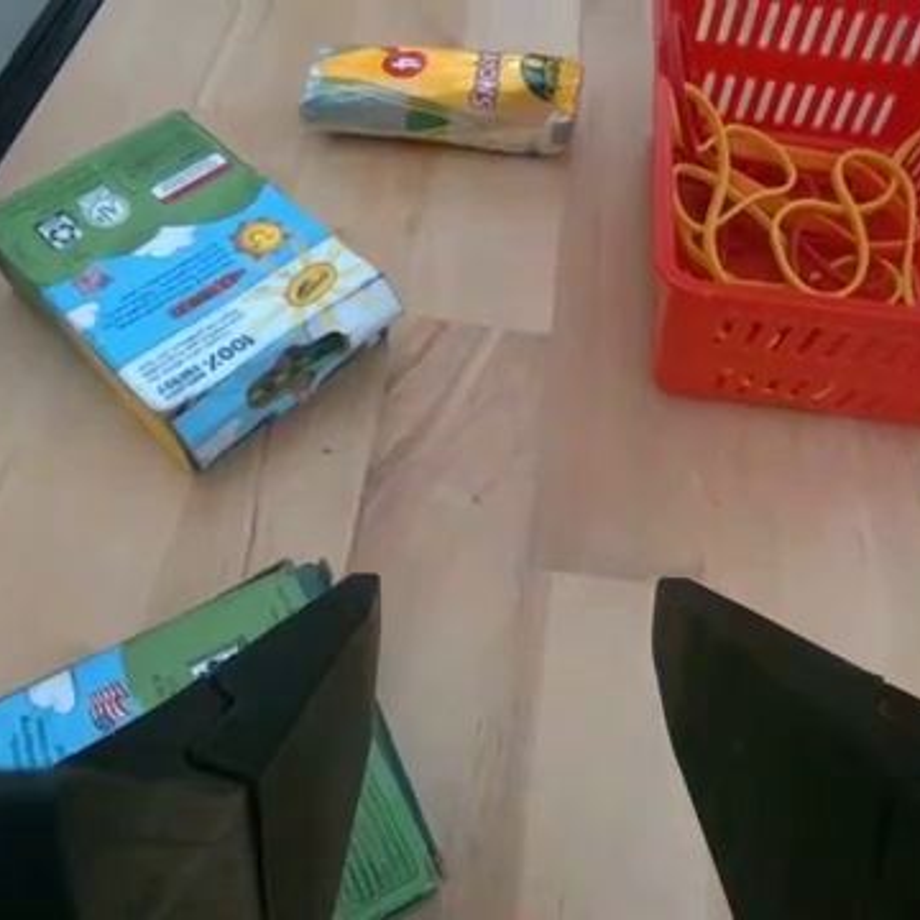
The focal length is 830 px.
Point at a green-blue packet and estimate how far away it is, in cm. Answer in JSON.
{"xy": [42, 724], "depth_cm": 16.4}
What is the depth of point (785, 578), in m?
0.216
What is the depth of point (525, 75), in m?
0.278
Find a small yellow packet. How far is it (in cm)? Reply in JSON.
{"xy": [443, 93], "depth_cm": 27.8}
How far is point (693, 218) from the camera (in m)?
0.263
